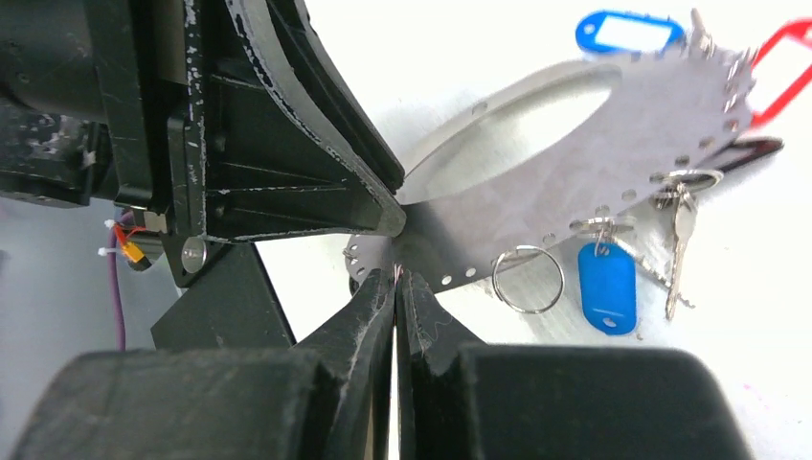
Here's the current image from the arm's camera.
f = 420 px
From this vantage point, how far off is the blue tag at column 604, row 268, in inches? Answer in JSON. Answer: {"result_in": 7.2}
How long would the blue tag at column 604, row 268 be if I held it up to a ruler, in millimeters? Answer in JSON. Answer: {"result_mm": 40}
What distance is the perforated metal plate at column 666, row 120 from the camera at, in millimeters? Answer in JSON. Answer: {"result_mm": 179}
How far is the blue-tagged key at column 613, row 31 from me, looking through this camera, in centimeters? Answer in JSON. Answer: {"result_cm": 20.1}
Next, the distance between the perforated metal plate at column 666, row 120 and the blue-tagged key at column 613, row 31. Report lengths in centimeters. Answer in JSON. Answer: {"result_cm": 5.6}
